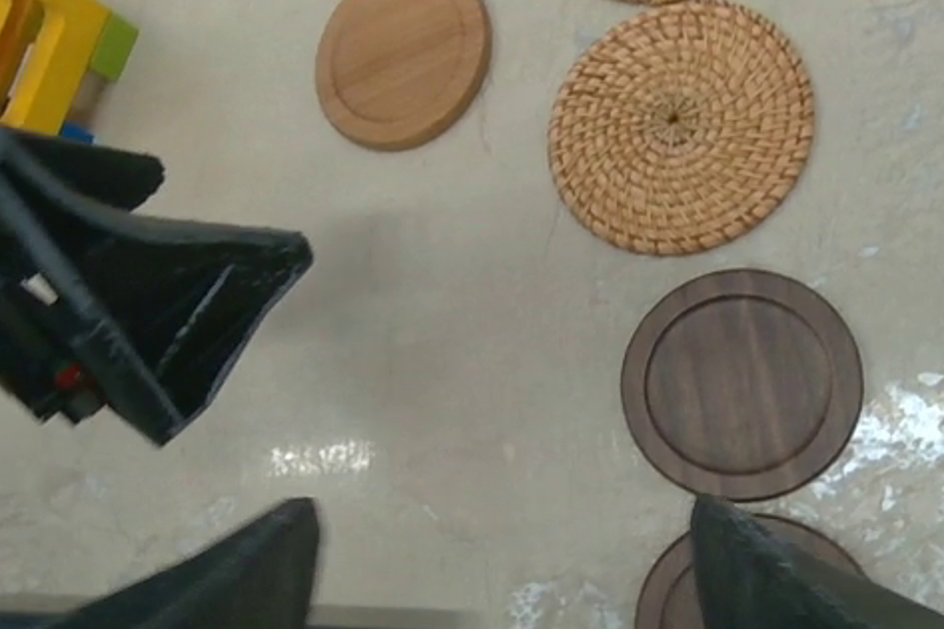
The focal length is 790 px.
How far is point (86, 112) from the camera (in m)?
0.438
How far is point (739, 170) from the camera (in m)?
0.310
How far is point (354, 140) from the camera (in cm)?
37.3
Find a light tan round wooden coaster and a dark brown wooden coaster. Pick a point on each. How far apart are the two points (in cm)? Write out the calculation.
Light tan round wooden coaster: at (404, 52), depth: about 36.8 cm
Dark brown wooden coaster: at (741, 388), depth: about 30.1 cm
Gap in the image plane: about 21.2 cm
Depth gap = 36.8 - 30.1 = 6.7 cm
Straight-line distance = sqrt(gap in the image plane^2 + depth gap^2) = sqrt(21.2^2 + 6.7^2) = 22.2 cm
